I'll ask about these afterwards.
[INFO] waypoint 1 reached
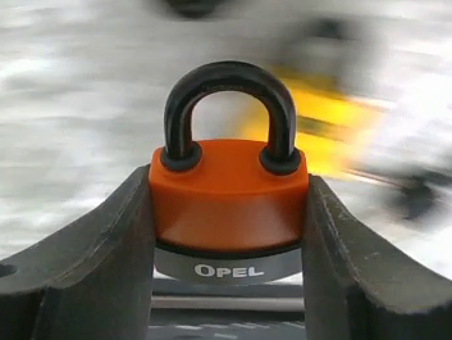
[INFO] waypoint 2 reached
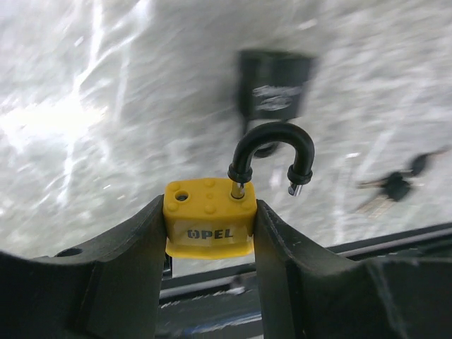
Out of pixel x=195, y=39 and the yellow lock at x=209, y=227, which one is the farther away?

Pixel x=195, y=39.

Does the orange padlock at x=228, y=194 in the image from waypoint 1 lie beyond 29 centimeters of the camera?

No.

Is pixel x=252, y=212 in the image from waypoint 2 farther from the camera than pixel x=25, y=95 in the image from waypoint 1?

No.

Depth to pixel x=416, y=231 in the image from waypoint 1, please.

Approx. 31.5 centimeters.

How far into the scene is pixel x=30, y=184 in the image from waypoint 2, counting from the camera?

Approx. 21.7 centimeters.

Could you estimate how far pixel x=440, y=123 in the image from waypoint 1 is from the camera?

Approx. 25.3 centimeters.

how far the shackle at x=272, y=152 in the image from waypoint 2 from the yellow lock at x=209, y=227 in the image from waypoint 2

Approx. 13.6 centimeters.

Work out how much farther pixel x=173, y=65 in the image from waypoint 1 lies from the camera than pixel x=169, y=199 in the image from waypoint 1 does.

Approx. 5.8 centimeters.

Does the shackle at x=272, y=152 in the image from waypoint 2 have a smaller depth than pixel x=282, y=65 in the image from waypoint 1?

No.

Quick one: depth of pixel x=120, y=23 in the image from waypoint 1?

Approx. 17.4 centimeters.

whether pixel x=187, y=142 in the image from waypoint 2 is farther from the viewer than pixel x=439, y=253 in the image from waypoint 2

No.

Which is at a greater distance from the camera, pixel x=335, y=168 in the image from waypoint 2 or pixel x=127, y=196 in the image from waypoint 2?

Pixel x=335, y=168 in the image from waypoint 2.

